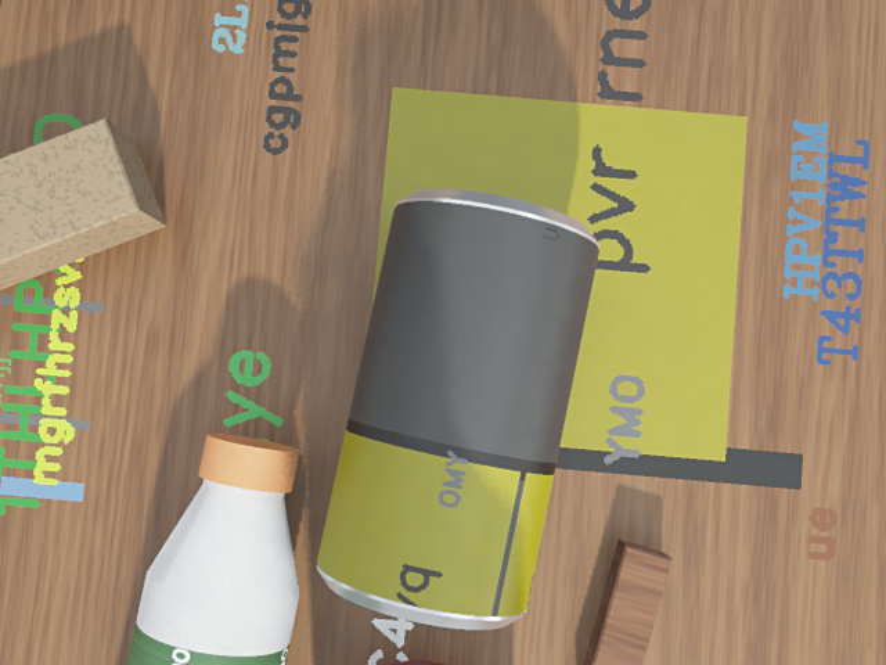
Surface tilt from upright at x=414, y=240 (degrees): 45
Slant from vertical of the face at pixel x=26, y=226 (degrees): 90
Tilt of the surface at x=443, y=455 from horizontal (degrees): 3
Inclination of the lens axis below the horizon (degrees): 86
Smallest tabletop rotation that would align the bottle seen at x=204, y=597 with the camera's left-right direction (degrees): 79
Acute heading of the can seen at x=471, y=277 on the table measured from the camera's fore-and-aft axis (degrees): 13
